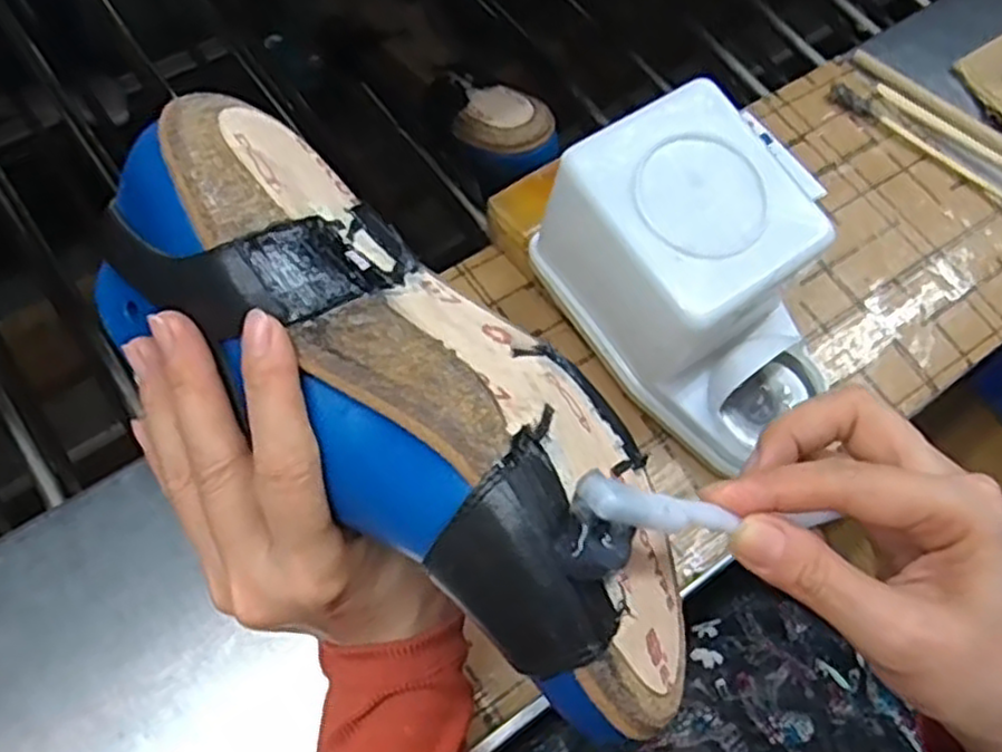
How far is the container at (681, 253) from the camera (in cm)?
41.5
